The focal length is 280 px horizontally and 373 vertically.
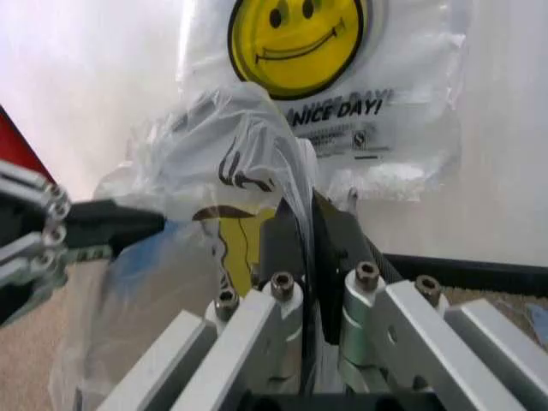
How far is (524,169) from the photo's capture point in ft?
1.186

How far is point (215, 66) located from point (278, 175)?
25.8 centimetres

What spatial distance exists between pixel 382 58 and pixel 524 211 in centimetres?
27.4

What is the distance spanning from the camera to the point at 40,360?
649 millimetres

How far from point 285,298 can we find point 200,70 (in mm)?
324

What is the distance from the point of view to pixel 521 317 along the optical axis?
447 mm

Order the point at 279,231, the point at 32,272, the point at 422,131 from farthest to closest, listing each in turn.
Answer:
the point at 422,131
the point at 32,272
the point at 279,231

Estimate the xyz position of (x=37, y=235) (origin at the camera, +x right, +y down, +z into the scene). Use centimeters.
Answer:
(-15.1, 1.2, 17.9)

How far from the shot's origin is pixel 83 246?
189mm

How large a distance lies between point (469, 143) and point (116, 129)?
2.063 feet

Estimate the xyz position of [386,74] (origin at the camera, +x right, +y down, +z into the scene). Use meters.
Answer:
(0.139, -0.121, 0.330)

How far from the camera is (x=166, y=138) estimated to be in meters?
0.185

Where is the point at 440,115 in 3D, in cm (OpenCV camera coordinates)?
(20.1, -8.4, 32.6)

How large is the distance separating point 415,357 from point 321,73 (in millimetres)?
319

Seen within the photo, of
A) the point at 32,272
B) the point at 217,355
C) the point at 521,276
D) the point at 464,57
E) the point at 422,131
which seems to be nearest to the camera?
the point at 217,355

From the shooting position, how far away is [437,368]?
0.199 feet

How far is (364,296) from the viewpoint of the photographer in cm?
8.7

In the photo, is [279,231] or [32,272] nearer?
[279,231]

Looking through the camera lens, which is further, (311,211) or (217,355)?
(311,211)

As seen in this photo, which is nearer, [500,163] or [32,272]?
[32,272]

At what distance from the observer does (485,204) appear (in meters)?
0.404

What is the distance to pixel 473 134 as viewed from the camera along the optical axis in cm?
35.8

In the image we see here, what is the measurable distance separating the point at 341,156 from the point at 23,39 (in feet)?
2.036
